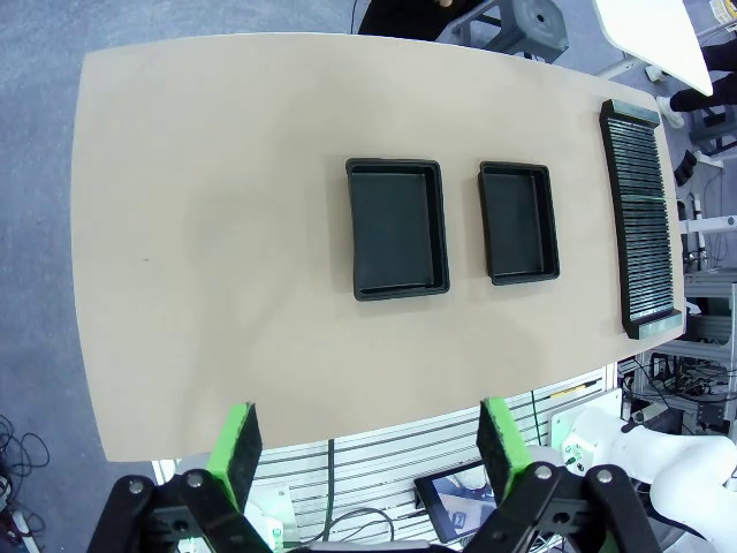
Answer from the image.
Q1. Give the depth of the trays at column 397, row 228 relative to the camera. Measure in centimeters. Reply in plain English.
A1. Roughly 58.8 cm.

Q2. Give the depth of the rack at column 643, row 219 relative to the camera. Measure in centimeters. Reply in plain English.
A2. Roughly 72.4 cm.

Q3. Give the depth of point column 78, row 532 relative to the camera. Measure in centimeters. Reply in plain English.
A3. Roughly 114.3 cm.

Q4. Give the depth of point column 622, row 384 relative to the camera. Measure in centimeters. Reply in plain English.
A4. Roughly 184.7 cm.

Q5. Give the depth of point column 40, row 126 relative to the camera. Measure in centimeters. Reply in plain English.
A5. Roughly 110.5 cm.

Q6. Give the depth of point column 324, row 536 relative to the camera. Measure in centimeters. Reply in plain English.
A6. Roughly 64.4 cm.

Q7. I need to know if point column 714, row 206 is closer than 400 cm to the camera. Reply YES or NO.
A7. YES

